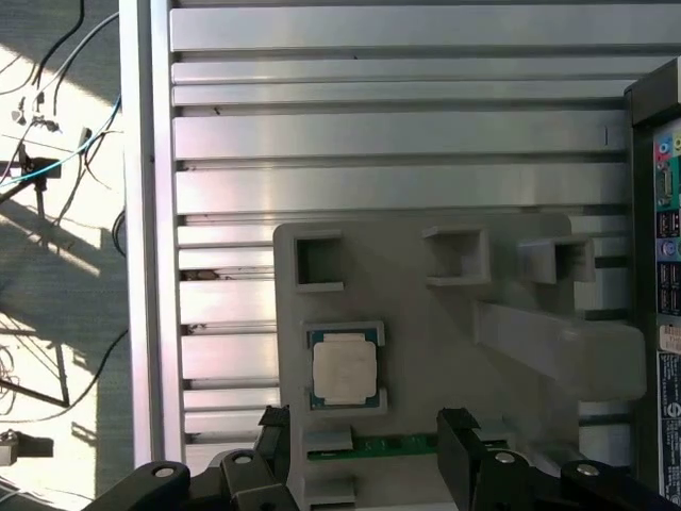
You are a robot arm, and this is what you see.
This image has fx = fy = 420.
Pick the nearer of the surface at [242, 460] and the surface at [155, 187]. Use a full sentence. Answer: Of the surface at [242, 460] and the surface at [155, 187], the shallower in depth is the surface at [242, 460].
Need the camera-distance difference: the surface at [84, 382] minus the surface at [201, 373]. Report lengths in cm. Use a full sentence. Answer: The camera's distance to the surface at [84, 382] is greater than its distance to the surface at [201, 373] by 81.5 centimetres.
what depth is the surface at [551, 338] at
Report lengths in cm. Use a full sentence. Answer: The camera sees the surface at [551, 338] at a depth of 18.8 centimetres.
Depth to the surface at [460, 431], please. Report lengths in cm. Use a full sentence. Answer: The distance from the camera to the surface at [460, 431] is 12.2 centimetres.
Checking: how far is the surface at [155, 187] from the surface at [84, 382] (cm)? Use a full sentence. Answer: As the crow flies, the surface at [155, 187] to the surface at [84, 382] is 105.7 centimetres.
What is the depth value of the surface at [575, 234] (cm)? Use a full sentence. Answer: The z-distance from the camera to the surface at [575, 234] is 31.4 centimetres.
